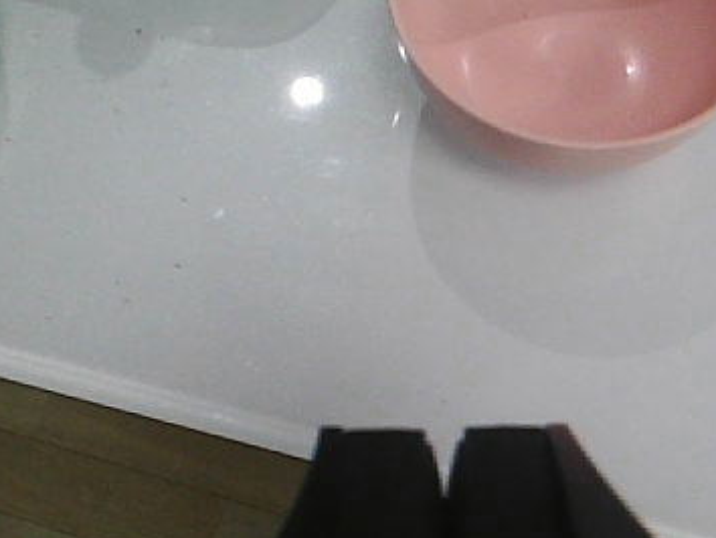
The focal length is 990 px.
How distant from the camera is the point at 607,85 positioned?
1.220ft

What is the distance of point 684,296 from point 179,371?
0.180 metres

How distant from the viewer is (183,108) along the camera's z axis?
393 mm

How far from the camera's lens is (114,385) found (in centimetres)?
34.8

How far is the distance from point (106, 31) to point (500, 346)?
8.03 inches

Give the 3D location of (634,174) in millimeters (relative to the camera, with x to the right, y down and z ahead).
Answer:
(105, -36, 373)

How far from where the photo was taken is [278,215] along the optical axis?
1.221 feet

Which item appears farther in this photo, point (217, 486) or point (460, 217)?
point (217, 486)

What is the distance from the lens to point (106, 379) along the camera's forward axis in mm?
349

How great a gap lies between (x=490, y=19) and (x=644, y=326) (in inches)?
5.27

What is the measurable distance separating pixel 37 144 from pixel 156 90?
0.160ft

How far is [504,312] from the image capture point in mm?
353

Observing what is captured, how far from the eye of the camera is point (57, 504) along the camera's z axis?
44.27 inches

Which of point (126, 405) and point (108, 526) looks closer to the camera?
point (126, 405)

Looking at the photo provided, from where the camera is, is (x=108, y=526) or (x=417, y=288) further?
(x=108, y=526)

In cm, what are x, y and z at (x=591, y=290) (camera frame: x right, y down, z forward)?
(8.4, 0.8, 35.5)

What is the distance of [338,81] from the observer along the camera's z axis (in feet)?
1.299

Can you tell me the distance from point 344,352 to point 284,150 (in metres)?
0.086

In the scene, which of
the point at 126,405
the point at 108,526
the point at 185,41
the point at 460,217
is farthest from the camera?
the point at 108,526

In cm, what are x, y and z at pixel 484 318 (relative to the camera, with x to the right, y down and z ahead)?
(4.5, 1.8, 35.2)

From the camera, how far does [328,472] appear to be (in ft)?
0.330

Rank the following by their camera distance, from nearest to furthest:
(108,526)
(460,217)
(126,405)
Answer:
1. (126,405)
2. (460,217)
3. (108,526)

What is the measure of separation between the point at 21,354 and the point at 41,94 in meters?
0.106
